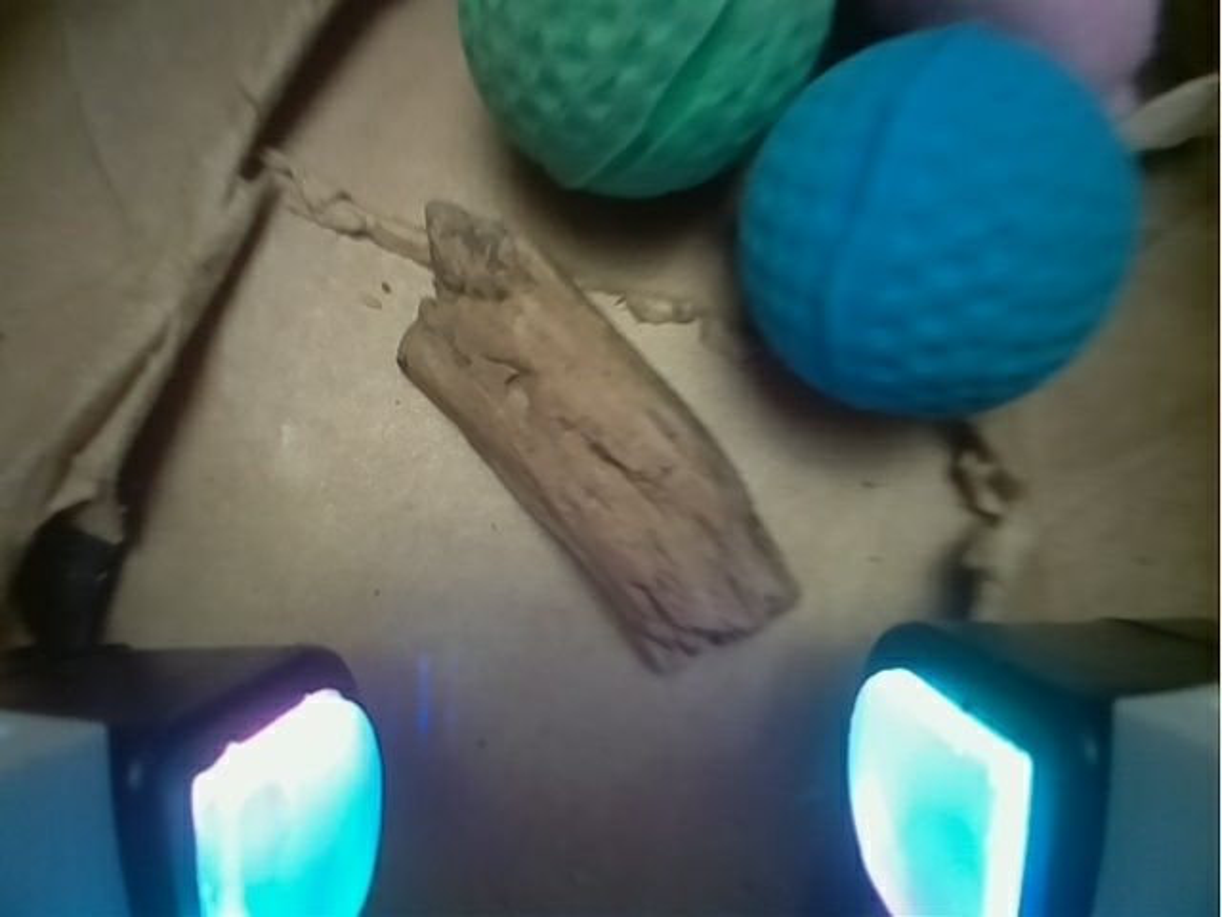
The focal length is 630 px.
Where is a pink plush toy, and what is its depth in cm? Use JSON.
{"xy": [1100, 39], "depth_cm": 5.9}
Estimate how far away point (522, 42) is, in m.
0.061
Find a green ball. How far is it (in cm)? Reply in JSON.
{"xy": [631, 96], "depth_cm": 6.0}
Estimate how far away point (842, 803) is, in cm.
8.1
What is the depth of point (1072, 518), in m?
0.082
